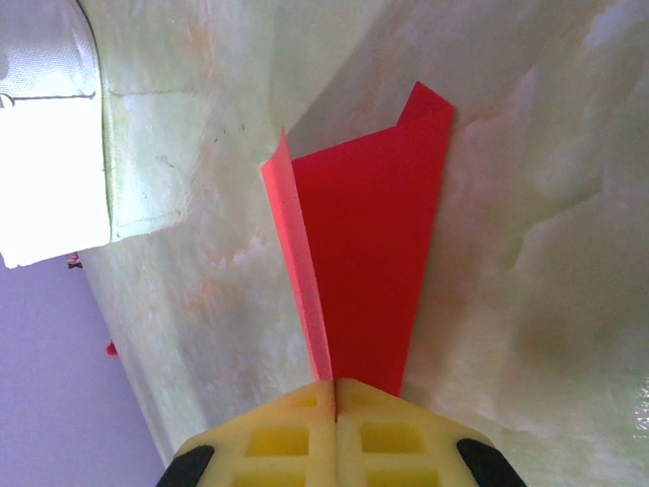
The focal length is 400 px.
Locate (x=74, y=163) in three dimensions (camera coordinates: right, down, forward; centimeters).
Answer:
(-21.3, -6.8, 33.0)

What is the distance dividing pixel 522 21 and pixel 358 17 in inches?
1.85

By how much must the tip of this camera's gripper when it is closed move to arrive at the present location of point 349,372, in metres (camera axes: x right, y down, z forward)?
(0.006, 0.007, 0.039)

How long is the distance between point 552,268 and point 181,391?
1.248ft

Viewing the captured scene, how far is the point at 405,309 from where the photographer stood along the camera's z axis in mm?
122

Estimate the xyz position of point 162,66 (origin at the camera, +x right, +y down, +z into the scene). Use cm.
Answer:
(-8.9, -9.6, 21.2)

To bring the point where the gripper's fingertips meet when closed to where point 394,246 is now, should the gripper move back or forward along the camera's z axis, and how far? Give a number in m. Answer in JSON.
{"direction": "forward", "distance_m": 0.021}

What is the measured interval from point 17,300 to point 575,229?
80.4 centimetres

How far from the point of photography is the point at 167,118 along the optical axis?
0.738 feet

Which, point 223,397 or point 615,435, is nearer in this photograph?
point 615,435

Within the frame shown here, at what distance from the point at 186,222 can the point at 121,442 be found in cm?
58.4

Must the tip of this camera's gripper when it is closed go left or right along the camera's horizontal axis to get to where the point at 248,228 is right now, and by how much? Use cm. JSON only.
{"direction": "left", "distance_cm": 4.0}

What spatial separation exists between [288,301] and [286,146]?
73mm

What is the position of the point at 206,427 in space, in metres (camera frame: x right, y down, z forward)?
(-0.110, 0.167, 0.356)

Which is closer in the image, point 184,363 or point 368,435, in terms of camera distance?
point 368,435

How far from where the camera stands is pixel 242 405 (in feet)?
0.877

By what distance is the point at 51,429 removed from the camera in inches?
24.01

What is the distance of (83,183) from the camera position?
0.349 m

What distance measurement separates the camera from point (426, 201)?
0.348 feet

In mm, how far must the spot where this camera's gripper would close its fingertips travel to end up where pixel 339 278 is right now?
39

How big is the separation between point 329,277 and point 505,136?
0.208ft

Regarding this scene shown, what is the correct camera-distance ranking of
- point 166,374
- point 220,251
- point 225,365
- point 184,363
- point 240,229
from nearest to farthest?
point 240,229
point 220,251
point 225,365
point 184,363
point 166,374

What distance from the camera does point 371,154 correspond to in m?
0.108

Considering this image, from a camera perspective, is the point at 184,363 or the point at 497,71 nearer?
the point at 497,71

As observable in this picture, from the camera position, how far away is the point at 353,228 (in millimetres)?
116

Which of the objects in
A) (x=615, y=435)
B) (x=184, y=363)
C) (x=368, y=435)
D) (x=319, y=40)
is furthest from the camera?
(x=184, y=363)

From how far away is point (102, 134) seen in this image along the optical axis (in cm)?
32.9
